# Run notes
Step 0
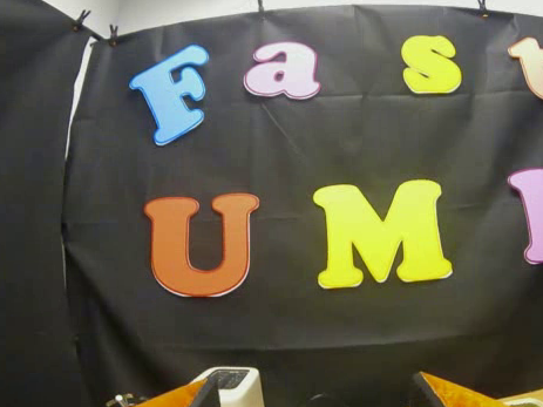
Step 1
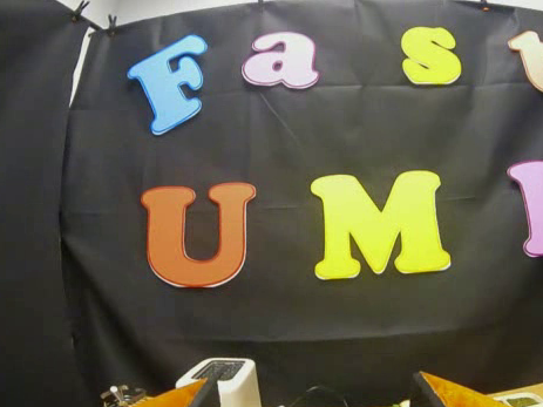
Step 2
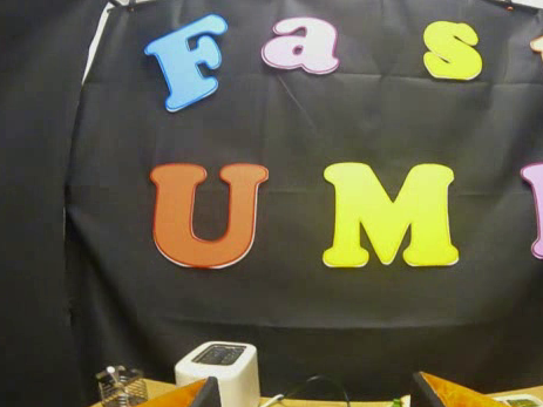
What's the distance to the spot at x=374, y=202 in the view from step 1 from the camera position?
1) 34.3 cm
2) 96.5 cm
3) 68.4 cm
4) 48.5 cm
2

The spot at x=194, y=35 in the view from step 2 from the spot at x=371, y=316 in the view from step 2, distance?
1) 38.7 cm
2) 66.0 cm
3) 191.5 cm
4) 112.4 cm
4

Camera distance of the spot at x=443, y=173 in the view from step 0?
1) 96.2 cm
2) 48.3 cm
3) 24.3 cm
1

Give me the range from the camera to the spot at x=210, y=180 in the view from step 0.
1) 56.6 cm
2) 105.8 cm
2

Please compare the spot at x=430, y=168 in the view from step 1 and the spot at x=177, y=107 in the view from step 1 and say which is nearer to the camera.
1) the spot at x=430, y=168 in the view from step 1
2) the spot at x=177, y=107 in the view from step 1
1

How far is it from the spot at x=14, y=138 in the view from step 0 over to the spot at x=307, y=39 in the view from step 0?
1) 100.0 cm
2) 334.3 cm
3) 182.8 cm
1

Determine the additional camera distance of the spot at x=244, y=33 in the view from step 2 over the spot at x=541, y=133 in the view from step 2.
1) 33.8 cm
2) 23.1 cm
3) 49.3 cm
2

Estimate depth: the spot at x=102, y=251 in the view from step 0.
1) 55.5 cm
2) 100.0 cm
2

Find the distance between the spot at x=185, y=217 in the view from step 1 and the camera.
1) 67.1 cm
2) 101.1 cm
2

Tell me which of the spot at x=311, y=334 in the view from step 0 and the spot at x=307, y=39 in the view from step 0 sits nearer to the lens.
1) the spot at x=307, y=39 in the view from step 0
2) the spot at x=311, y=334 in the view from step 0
2

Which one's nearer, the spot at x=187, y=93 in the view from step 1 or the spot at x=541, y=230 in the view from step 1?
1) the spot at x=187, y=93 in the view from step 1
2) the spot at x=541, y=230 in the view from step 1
2

